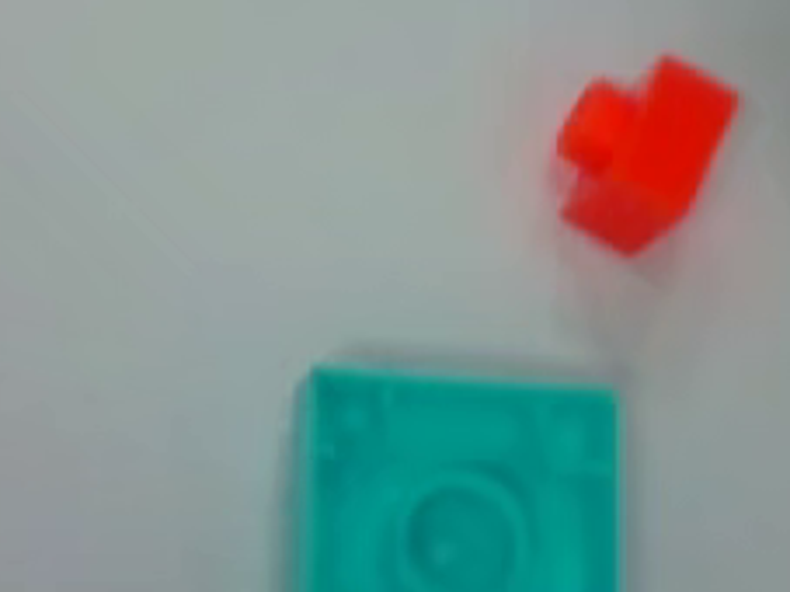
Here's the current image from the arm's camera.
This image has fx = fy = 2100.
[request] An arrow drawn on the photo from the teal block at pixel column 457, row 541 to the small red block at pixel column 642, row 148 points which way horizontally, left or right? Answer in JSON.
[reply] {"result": "right"}
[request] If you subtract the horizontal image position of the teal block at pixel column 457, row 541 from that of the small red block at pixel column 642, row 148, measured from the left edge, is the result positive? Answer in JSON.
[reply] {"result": "yes"}
